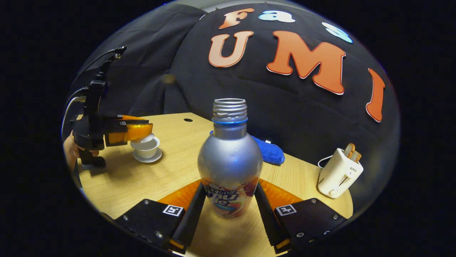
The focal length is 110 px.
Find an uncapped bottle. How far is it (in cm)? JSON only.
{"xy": [229, 160], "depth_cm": 8.4}
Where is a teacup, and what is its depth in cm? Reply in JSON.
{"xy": [145, 148], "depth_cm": 23.1}
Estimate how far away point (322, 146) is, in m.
0.389
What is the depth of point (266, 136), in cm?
55.2
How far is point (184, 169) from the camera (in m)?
0.271
